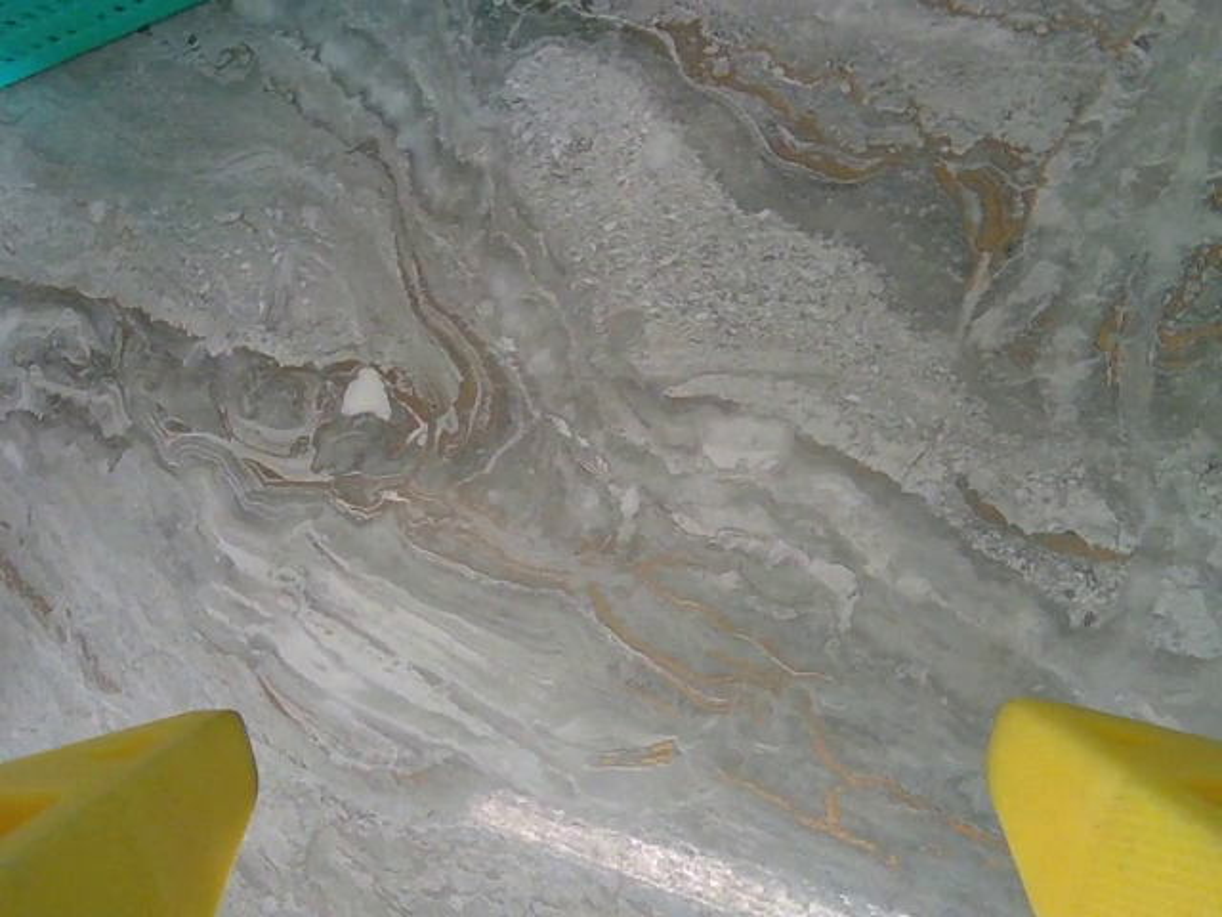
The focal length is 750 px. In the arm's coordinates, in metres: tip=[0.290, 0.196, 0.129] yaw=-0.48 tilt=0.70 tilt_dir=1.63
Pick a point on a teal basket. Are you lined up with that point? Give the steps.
Teal basket: pixel (44, 33)
Going straight down, the gripper lands at: (791, 648)
Gap right in the picture ≈ -0.290 m
Gap up in the picture ≈ 0.248 m
Picture right, in the arm's axes = (cos(yaw), sin(yaw)) = (cos(-0.48), sin(-0.48)) = (0.887, -0.462)
Picture up, in the arm's axes = (-sin(yaw), cos(yaw)) = (0.462, 0.887)
Move = gap right * picture right + gap up * picture up = -0.290 * (0.887, -0.462) + 0.248 * (0.462, 0.887) = (-0.143, 0.354) m
Target = tip + move = (0.290, 0.196) + (-0.143, 0.354) = (0.147, 0.550) m
Length of the move = sqrt((-0.143)^2 + 0.354^2) = 0.382 m
Lined up (within 0.02 m)? 0.382 >= 0.02, so no
